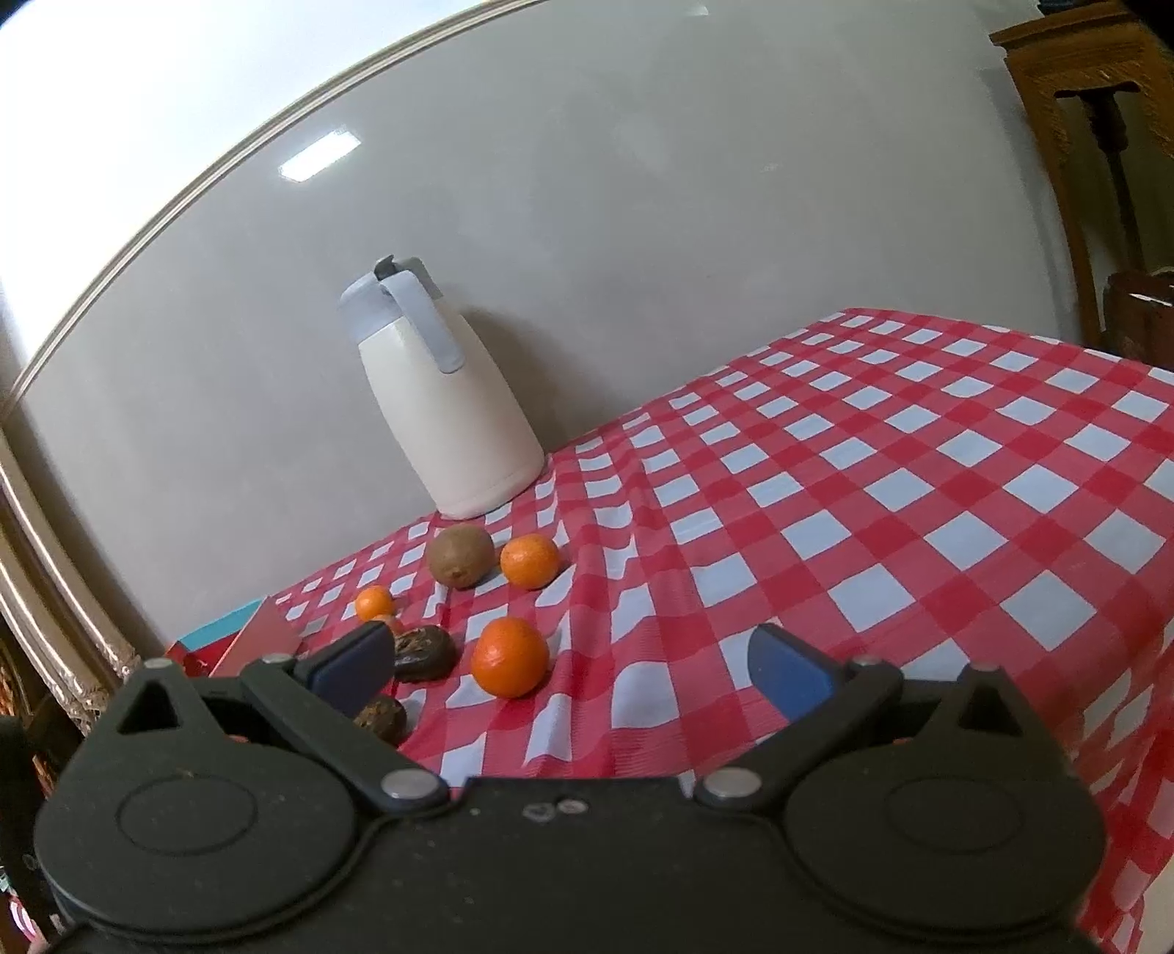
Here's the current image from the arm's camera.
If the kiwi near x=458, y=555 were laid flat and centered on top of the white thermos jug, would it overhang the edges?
no
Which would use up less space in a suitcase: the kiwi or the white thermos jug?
the kiwi
